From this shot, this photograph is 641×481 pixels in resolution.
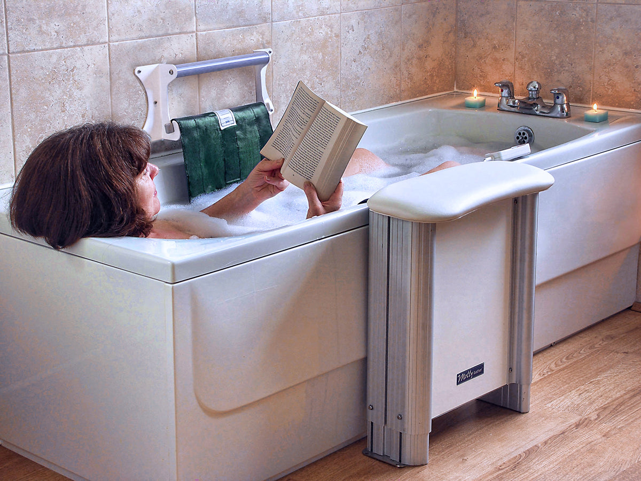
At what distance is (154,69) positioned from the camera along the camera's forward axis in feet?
6.77

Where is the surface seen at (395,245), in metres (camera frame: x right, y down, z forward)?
(0.15, 0.01, 1.62)

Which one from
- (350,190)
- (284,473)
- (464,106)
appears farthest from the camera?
(464,106)

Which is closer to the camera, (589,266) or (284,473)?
(284,473)

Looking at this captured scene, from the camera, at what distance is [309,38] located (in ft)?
8.03

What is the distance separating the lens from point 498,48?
9.27 feet

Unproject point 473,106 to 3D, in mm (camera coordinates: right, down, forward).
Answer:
(507, -447, 2764)

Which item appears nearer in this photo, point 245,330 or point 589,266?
point 245,330

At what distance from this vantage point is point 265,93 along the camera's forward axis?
2.35 metres

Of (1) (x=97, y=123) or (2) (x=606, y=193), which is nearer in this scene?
(1) (x=97, y=123)

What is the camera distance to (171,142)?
2.22 meters

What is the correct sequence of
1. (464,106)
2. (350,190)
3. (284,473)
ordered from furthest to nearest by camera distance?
(464,106)
(350,190)
(284,473)

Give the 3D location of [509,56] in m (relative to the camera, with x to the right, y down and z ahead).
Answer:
(0.64, -0.62, 2.80)

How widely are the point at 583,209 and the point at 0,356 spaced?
4.88ft

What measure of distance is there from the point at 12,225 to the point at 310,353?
2.06ft

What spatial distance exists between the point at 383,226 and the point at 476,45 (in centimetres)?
147

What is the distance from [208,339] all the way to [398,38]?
62.6 inches

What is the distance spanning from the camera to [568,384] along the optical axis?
6.82 ft

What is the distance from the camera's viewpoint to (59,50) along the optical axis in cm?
188

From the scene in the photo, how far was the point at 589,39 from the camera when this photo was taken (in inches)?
102

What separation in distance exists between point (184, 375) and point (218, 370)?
7 cm

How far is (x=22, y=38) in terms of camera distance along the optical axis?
180 cm

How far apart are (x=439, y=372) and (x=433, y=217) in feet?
1.21
